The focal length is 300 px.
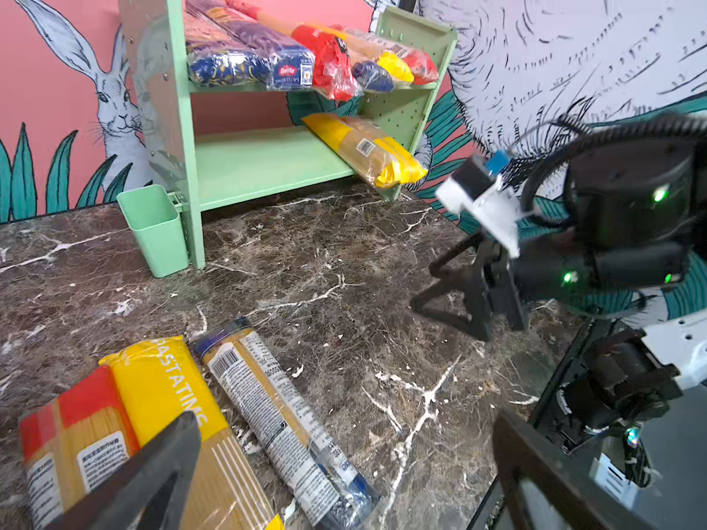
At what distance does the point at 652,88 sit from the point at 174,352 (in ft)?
2.752

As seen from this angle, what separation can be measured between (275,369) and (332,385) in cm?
8.5

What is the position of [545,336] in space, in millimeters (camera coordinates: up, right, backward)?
(-126, 361, -580)

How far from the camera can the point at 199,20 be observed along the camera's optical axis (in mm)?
364

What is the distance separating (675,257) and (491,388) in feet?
1.028

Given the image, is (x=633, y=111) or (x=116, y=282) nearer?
(x=116, y=282)

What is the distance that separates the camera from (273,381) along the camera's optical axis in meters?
0.363

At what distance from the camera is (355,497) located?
0.309 metres

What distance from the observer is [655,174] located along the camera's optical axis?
176 millimetres

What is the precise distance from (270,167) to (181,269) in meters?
0.219

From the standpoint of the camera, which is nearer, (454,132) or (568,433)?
(568,433)

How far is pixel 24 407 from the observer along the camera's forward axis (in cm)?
31.2

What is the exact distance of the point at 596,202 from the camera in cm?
19.5

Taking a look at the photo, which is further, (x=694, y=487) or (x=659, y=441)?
(x=659, y=441)

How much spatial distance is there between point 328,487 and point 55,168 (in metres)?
0.633

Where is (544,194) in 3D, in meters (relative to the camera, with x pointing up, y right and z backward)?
(0.150, 0.430, -0.685)

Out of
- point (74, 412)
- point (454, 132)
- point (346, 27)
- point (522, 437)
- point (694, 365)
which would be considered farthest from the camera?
point (454, 132)

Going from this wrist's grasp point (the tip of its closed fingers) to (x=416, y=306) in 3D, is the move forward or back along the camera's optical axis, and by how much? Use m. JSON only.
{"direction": "forward", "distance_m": 0.220}

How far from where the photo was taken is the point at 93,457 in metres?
0.270

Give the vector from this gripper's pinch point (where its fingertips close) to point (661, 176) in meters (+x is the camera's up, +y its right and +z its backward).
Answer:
(0.096, 0.179, -0.079)

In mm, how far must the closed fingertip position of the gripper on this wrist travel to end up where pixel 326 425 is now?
315

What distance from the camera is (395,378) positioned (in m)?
0.443

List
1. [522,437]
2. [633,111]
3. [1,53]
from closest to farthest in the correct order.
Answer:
[522,437]
[1,53]
[633,111]

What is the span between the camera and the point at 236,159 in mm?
505

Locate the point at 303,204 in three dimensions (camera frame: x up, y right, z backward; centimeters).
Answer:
(13.2, -11.7, -68.4)

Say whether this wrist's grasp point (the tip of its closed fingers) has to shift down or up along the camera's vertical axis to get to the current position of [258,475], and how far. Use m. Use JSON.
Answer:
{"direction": "down", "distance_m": 0.164}

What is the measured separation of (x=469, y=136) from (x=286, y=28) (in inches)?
21.07
